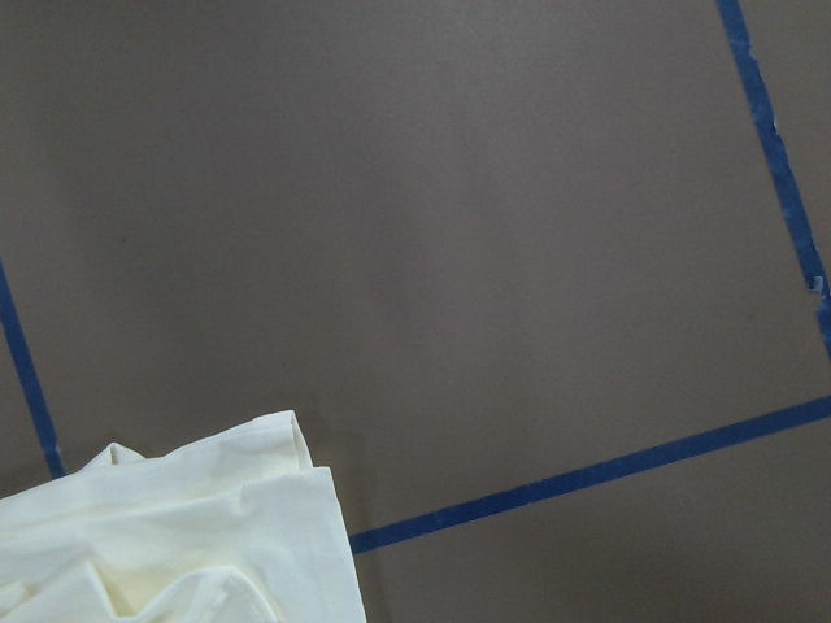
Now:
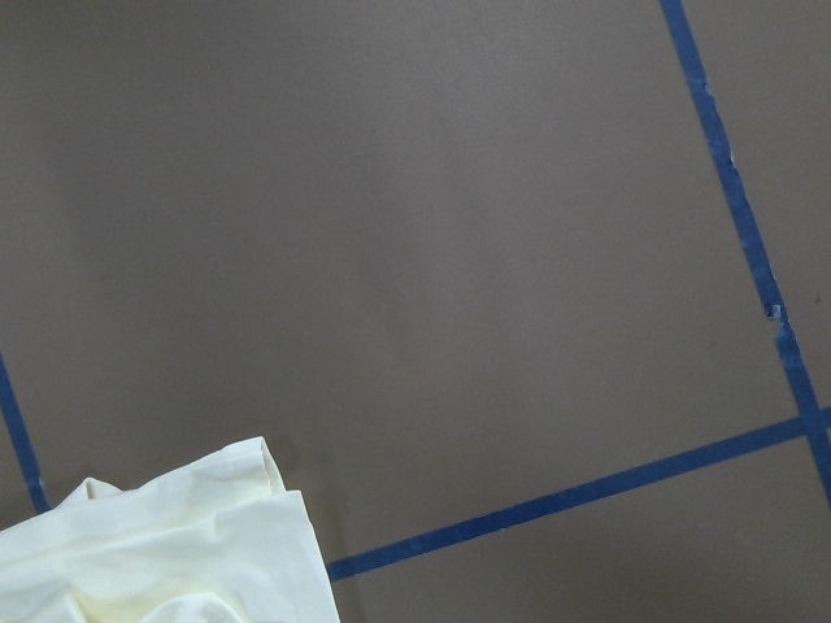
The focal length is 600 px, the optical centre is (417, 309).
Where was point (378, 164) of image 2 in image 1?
[407, 128]
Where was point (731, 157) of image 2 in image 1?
[775, 123]
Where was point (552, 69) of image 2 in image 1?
[589, 30]
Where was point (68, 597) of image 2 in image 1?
[88, 563]
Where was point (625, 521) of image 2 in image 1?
[656, 497]
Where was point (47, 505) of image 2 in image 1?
[63, 471]
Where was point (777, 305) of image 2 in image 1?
[819, 277]
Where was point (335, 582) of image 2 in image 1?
[357, 555]
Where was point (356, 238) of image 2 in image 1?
[383, 204]
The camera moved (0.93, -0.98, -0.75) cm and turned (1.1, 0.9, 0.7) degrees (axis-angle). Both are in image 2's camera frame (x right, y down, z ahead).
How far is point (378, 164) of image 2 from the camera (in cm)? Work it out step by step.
In image 1: (407, 128)
Lens distortion: small
Without the rotation = (407, 128) rotated by (-1.1, -0.9, -0.7) degrees = (396, 141)
Parallax in y = 141 − 164 = -23 px
Pixels from centre = 141 − 309 = -168 px
Depth = (focal length × move down − pixels from centre × move ahead) / parallax = (600 × (-0.98) − (-168) × (-0.75)) / (-23) = (-588 − 126) / (-23) = -714 / (-23) = 31.0 cm
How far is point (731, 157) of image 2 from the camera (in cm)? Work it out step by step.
In image 1: (775, 123)
Lens distortion: small
Without the rotation = (775, 123) rotated by (-1.1, -0.9, -0.7) degrees = (758, 133)
Parallax in x = 758 − 731 = 27 px
Pixels from centre = 758 − 417 = 341 px
Depth = (focal length × move right − pixels from centre × move ahead) / parallax = (600 × 0.93 − 341 × (-0.75)) / 27 = (558 − (-255.75)) / 27 = 813.75 / 27 = 30.1 cm
